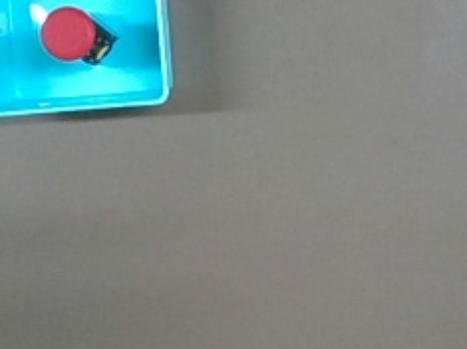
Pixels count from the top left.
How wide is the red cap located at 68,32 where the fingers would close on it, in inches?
1.5 in
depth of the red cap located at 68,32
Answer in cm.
54.3 cm
